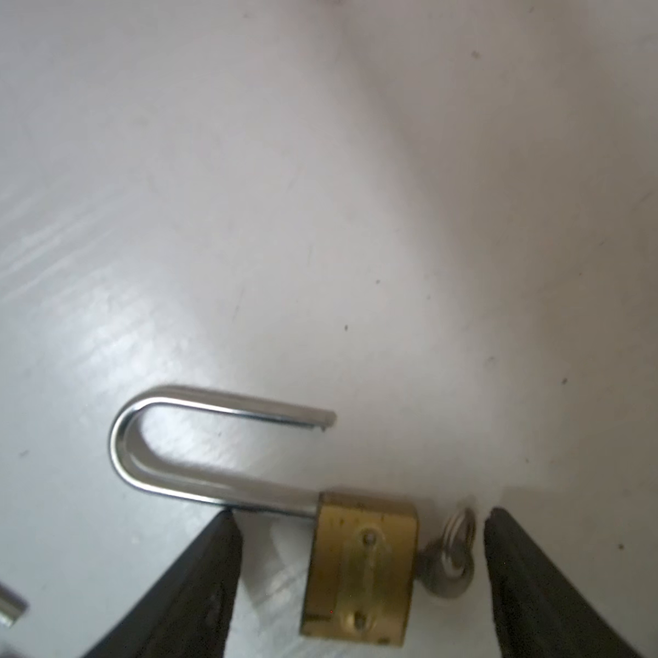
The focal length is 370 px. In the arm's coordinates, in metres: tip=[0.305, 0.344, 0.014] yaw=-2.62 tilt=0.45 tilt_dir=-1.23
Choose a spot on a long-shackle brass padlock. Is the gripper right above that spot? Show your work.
Long-shackle brass padlock: pixel (359, 574)
Where the gripper would land: (360, 530)
Error right in the picture ≈ -0.001 m
Error up in the picture ≈ -0.008 m
Picture right, in the arm's axes = (cos(yaw), sin(yaw)) = (cos(-2.62), sin(-2.62)) = (-0.867, -0.498)
Picture up, in the arm's axes = (-sin(yaw), cos(yaw)) = (0.498, -0.867)
Move = error right × picture right + error up × picture up = -0.001 × (-0.867, -0.498) + (-0.008) × (0.498, -0.867) = (-0.003, 0.007) m
Target = tip + move = (0.305, 0.344) + (-0.003, 0.007) = (0.302, 0.351) m
Distance to move = √((-0.003)² + 0.007²) = 0.008 m
Lined up (within 0.02 m)? 0.008 < 0.02, so yes
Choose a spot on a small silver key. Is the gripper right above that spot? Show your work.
Small silver key: pixel (448, 561)
Where the gripper would land: (360, 530)
Error right in the picture ≈ 0.024 m
Error up in the picture ≈ -0.010 m
Picture right, in the arm's axes = (cos(yaw), sin(yaw)) = (cos(-2.62), sin(-2.62)) = (-0.867, -0.498)
Picture up, in the arm's axes = (-sin(yaw), cos(yaw)) = (0.498, -0.867)
Move = error right × picture right + error up × picture up = 0.024 × (-0.867, -0.498) + (-0.010) × (0.498, -0.867) = (-0.026, -0.003) m
Target = tip + move = (0.305, 0.344) + (-0.026, -0.003) = (0.279, 0.341) m
Distance to move = √((-0.026)² + (-0.003)²) = 0.026 m
Lined up (within 0.02 m)? 0.026 ≥ 0.02, so no
